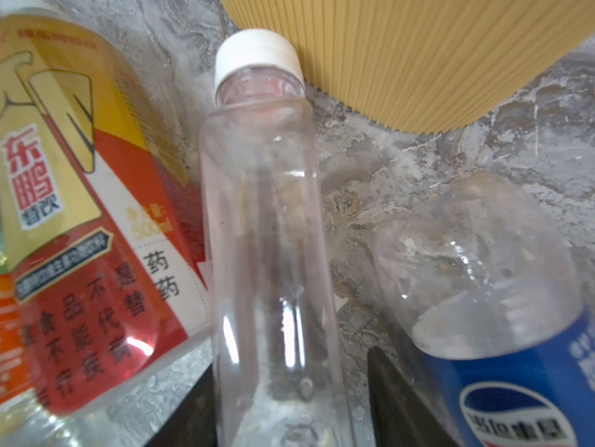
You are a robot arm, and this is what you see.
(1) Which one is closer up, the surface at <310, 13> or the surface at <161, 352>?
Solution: The surface at <161, 352>
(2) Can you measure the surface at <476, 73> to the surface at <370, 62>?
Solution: 4.1 cm
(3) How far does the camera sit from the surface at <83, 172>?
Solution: 8.3 cm
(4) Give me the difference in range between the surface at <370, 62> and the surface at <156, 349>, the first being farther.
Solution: 3.3 cm
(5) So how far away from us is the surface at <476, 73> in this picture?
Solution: 9.2 cm
